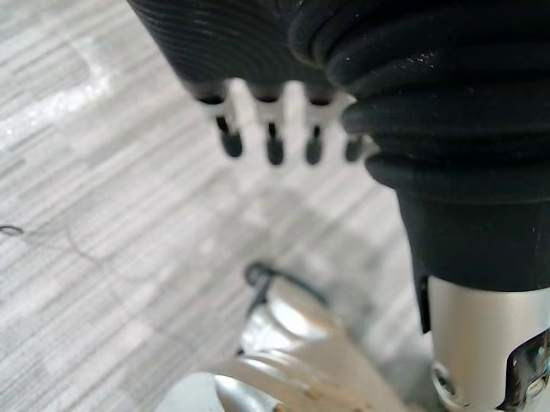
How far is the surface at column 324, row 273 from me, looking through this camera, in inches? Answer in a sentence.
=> From the viewpoint of this photo, the surface at column 324, row 273 is 21.7 in away.
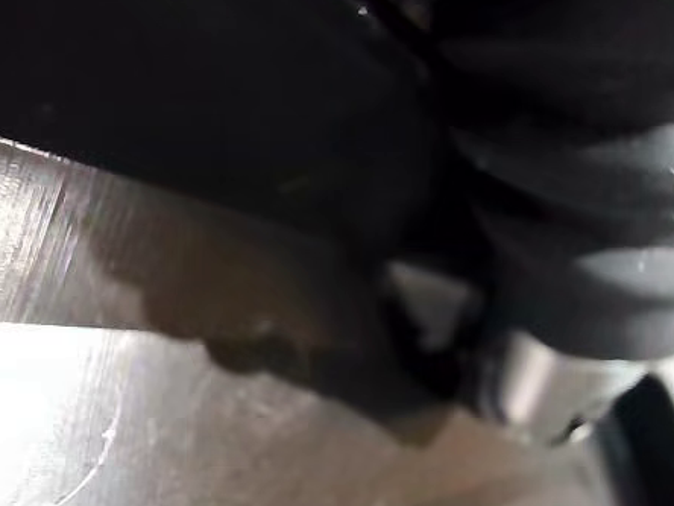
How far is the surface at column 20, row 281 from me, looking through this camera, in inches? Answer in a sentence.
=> From the viewpoint of this photo, the surface at column 20, row 281 is 2.9 in away.
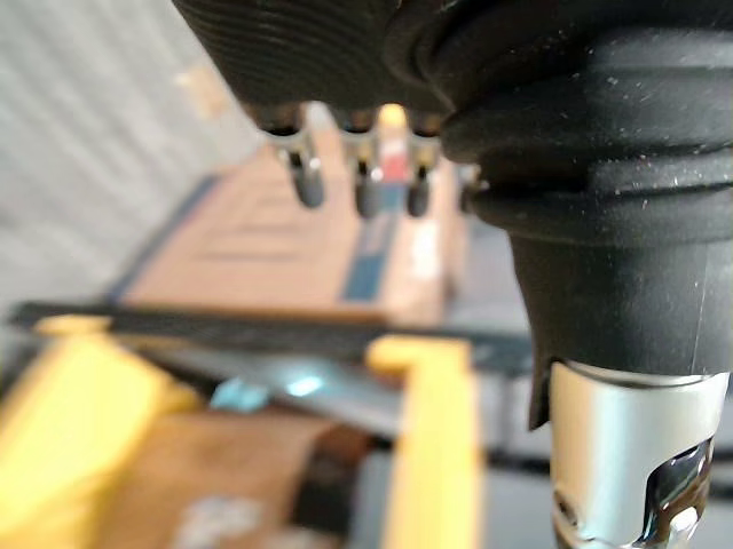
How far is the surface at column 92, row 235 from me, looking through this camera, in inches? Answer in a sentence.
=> From the viewpoint of this photo, the surface at column 92, row 235 is 29.9 in away.
